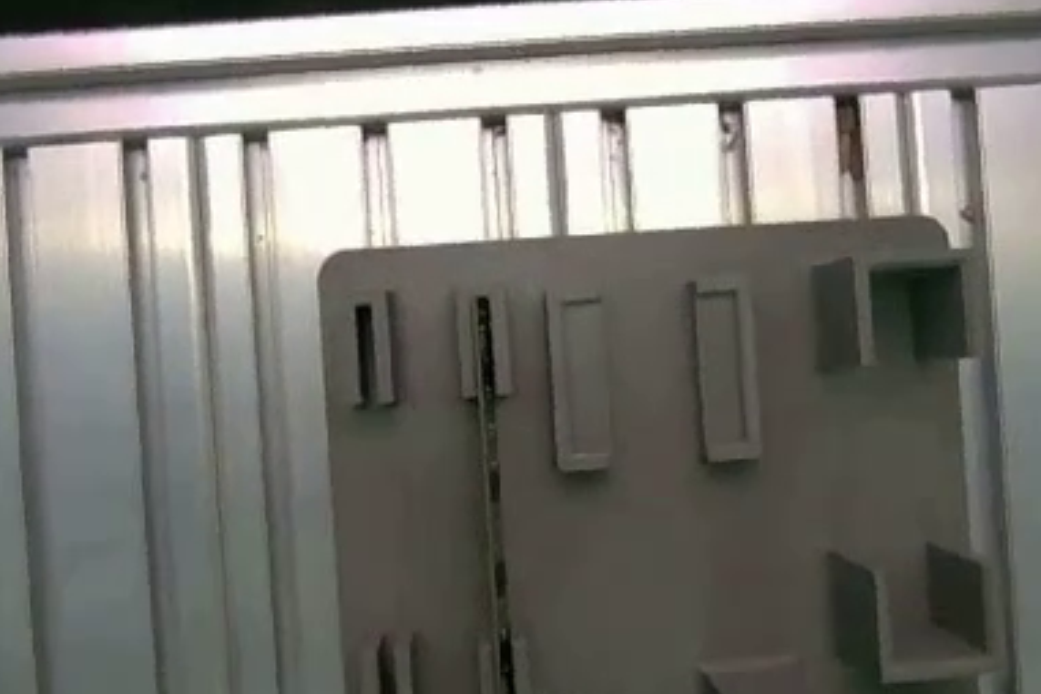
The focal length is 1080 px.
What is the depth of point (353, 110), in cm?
36.0
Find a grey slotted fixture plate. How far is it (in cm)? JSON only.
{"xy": [698, 471], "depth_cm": 35.2}
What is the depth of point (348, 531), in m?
0.351
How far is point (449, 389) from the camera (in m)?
0.351
